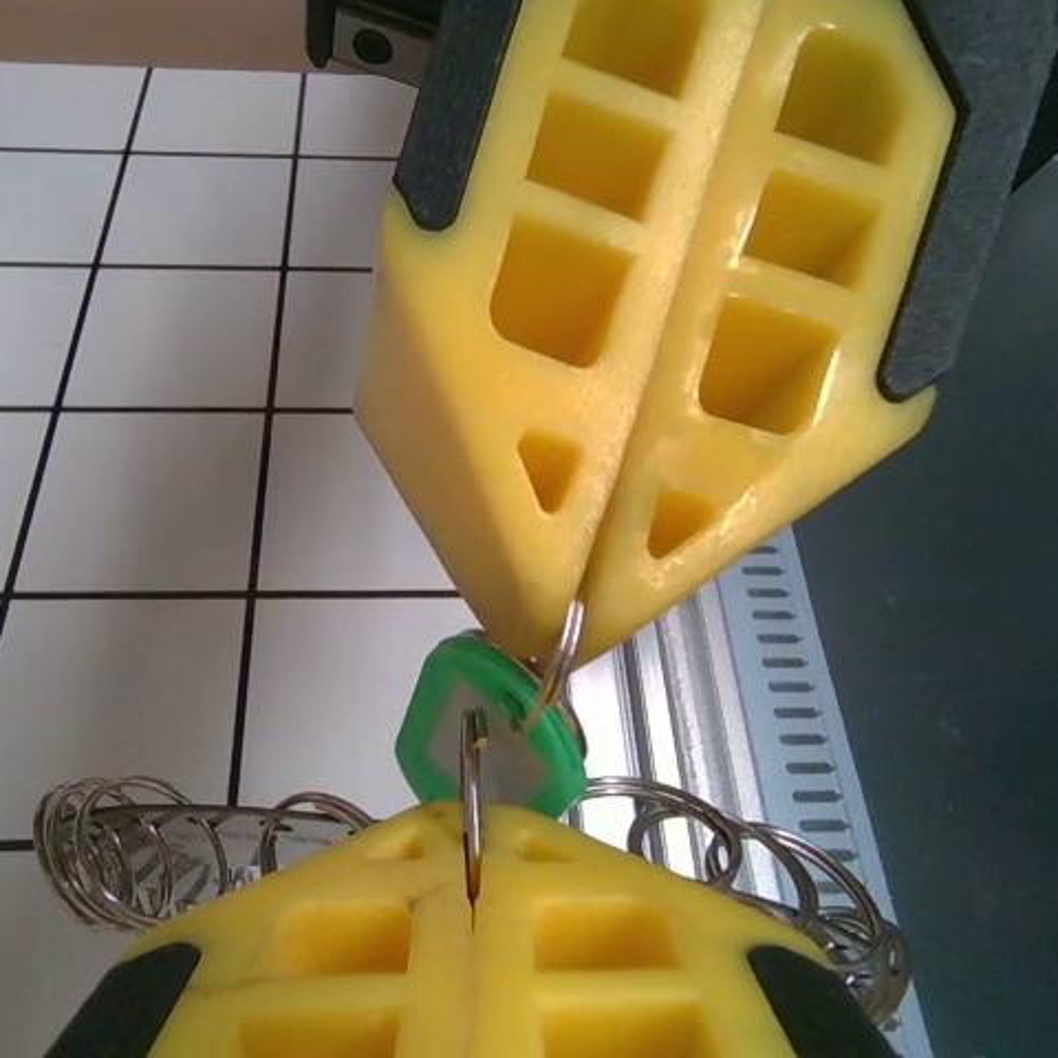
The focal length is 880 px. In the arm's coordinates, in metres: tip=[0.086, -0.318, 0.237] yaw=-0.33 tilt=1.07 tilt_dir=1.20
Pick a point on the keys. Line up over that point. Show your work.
Keys: at (433, 724)
Going straight down, the gripper lands at: (415, 1038)
Offset right in the image: about -0.003 m
Offset up in the image: about 0.019 m
Image right, in the arm's axes = (cos(yaw), sin(yaw)) = (cos(-0.33), sin(-0.33)) = (0.946, -0.324)
Image up, in the arm's axes = (-sin(yaw), cos(yaw)) = (0.324, 0.946)
Move = offset right * image right + offset up * image up = -0.003 * (0.946, -0.324) + 0.019 * (0.324, 0.946) = (0.003, 0.019) m
Goal = tip + move = (0.086, -0.318) + (0.003, 0.019) = (0.089, -0.299) m
Length of the move = sqrt(0.003^2 + 0.019^2) = 0.019 m
Lined up before the move (within 0.02 m)? 0.019 < 0.02, so yes
